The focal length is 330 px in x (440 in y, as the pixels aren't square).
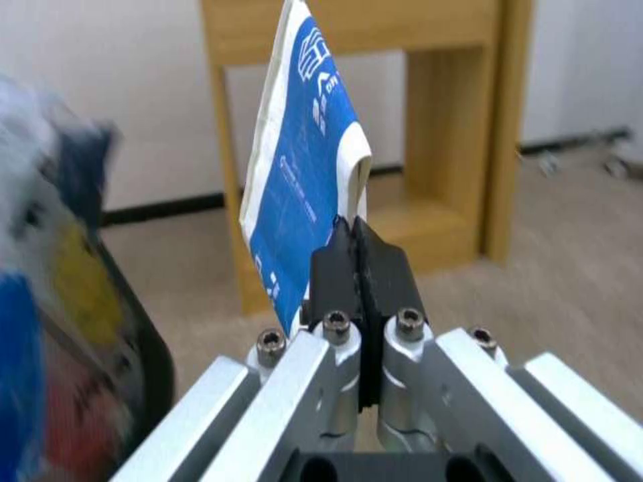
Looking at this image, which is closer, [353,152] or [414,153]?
[353,152]

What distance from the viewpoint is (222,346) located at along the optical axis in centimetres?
67.8

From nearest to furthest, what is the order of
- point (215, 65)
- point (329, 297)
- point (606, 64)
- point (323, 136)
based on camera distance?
point (329, 297) < point (323, 136) < point (215, 65) < point (606, 64)

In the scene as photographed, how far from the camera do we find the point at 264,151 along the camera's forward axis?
19.8cm

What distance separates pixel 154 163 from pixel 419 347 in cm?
128.7

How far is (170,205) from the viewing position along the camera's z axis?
1.231m

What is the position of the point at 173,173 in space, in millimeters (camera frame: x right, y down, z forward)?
(-551, -188, 1202)

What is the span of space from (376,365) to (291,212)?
0.313 ft

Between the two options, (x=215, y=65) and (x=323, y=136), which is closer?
(x=323, y=136)

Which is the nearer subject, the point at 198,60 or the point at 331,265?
the point at 331,265

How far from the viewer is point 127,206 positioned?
1208 millimetres

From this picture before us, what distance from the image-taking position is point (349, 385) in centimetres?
8.9

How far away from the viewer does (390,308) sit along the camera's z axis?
97 millimetres

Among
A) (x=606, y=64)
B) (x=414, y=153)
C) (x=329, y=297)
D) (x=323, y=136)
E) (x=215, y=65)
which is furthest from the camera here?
(x=606, y=64)

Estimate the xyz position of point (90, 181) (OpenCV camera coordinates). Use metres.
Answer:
(-0.177, -0.034, 0.248)

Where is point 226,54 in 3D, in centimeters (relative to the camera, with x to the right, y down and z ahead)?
(-16.8, -24.7, 57.3)

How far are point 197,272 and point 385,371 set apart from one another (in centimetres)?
87.7

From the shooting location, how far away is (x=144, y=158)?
1.170 meters

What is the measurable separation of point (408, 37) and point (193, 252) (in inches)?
28.74

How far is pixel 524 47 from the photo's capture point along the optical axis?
0.650m

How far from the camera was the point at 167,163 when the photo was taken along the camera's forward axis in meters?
1.187

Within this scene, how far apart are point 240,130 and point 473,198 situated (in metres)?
0.818

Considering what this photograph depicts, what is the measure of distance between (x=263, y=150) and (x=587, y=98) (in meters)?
1.750
